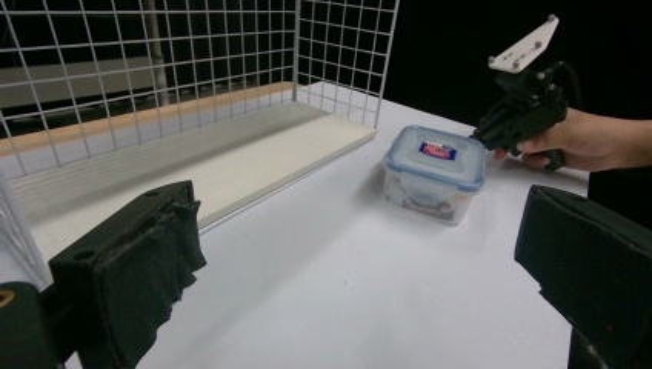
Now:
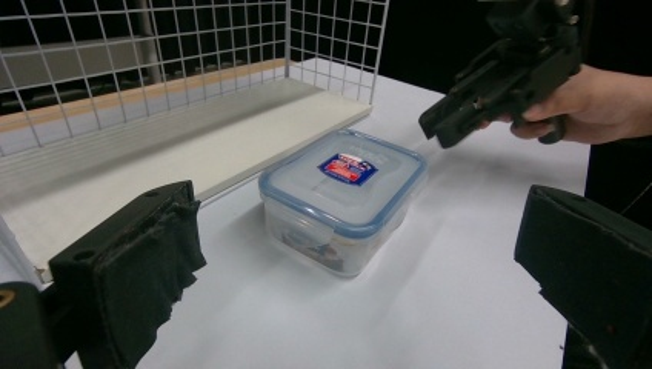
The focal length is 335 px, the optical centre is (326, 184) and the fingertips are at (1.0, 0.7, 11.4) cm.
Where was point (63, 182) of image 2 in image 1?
[82, 201]
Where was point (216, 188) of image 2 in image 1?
[228, 208]
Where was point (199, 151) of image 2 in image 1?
[211, 172]
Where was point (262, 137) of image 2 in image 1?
[271, 159]
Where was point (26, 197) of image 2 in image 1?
[48, 215]
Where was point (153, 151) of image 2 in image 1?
[167, 171]
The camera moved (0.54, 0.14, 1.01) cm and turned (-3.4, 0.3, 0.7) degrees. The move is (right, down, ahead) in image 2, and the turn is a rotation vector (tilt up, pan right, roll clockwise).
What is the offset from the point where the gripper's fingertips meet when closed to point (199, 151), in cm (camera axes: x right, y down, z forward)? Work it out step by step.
Match in image 1: (211, 172)
Lens distortion: small
Corrected for the turn = (211, 172) rotated by (3.4, -0.3, -0.7) degrees = (208, 153)
Shift in x = 208 − 199 = 9 px, too small to triangulate
Depth ≈ 32.1 cm
Right of the camera = (x − centre x) × depth / focal length = (199 − 326) × 32.1 / 335 = -12.2 cm
Down from the camera = (y − centre y) × depth / focal length = (151 − 184) × 32.1 / 335 = -3.2 cm
From the fingertips = (right, down, depth) − fingertips = (-12.2, -3.2, 32.1) − (1.0, 0.7, 11.4) = (-13.2, -3.9, 20.7) cm
Between the fingers? no
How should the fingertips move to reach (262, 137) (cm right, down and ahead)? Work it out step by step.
Match in image 1: (271, 159)
Lens distortion: small
Corrected for the turn = (271, 159) rotated by (3.4, -0.3, -0.7) degrees = (268, 140)
Shift in x = 268 − 262 = 6 px, too small to triangulate
Depth ≈ 35.6 cm
Right of the camera = (x − centre x) × depth / focal length = (262 − 326) × 35.6 / 335 = -6.8 cm
Down from the camera = (y − centre y) × depth / focal length = (137 − 184) × 35.6 / 335 = -5.0 cm
From the fingertips = (right, down, depth) − fingertips = (-6.8, -5.0, 35.6) − (1.0, 0.7, 11.4) = (-7.8, -5.7, 24.2) cm
Between the fingers? no
